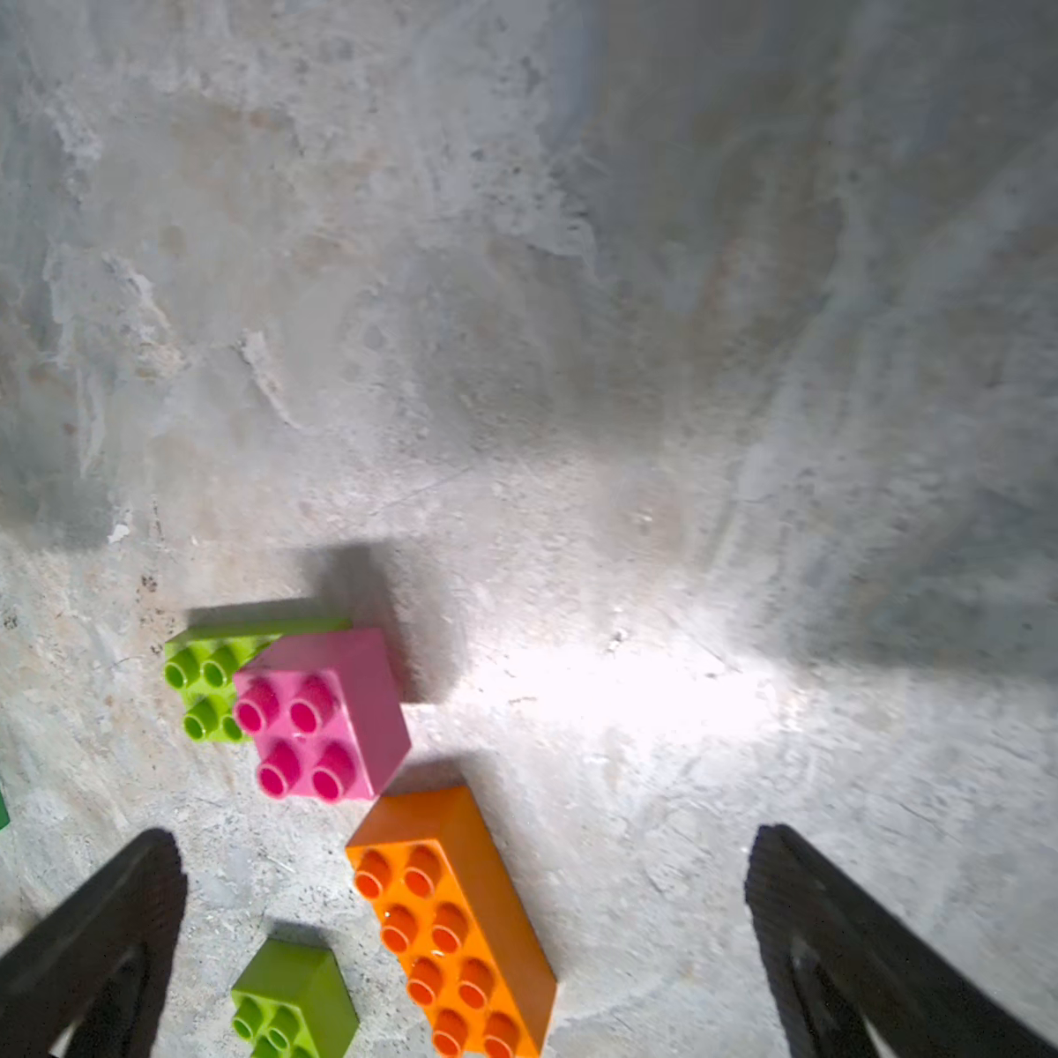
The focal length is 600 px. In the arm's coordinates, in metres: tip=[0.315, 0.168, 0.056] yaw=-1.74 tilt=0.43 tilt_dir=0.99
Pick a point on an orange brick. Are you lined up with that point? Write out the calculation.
Orange brick: at (455, 917)
Spot straight below the gripper: (546, 682)
Error right in the image ≈ -0.016 m
Error up in the image ≈ -0.057 m
Image right, in the arm's axes = (cos(yaw), sin(yaw)) = (cos(-1.74), sin(-1.74)) = (-0.168, -0.986)
Image up, in the arm's axes = (-sin(yaw), cos(yaw)) = (0.986, -0.168)
Move = error right * image right + error up * image up = -0.016 * (-0.168, -0.986) + (-0.057) * (0.986, -0.168) = (-0.054, 0.025) m
Goal = tip + move = (0.315, 0.168) + (-0.054, 0.025) = (0.261, 0.193) m
Length of the move = sqrt((-0.054)^2 + 0.025^2) = 0.060 m
Lined up (within 0.02 m)? 0.060 >= 0.02, so no
